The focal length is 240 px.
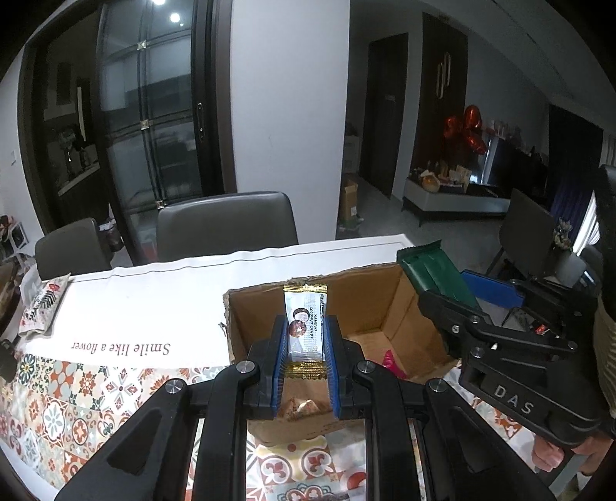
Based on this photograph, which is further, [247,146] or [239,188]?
[239,188]

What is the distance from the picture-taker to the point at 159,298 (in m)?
0.43

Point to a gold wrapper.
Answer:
(302, 407)

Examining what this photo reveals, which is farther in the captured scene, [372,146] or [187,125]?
[372,146]

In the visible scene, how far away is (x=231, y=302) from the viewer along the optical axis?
24.8 cm

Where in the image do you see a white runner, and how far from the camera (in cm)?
(154, 305), 41.3 cm

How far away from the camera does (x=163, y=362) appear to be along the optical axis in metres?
0.32

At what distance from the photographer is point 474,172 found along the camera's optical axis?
7.408ft

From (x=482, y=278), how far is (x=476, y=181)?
3.24m

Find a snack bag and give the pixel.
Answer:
(41, 308)

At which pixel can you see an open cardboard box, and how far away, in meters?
(389,305), 0.343 meters

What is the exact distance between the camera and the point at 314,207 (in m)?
1.39

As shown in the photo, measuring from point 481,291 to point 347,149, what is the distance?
346.0 centimetres

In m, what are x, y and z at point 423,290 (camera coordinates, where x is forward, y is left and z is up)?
(0.144, -0.079, -0.019)

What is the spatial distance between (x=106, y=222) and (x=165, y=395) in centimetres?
255.1

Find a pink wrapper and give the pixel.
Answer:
[393, 362]

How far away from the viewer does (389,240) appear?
2.026ft

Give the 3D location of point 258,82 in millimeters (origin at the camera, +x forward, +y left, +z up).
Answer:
(882, 224, 861)

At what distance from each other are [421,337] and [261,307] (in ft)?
0.70

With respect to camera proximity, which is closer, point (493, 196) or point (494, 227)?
point (493, 196)

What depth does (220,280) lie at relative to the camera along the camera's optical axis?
482 millimetres

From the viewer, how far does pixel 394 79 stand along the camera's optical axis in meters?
1.99
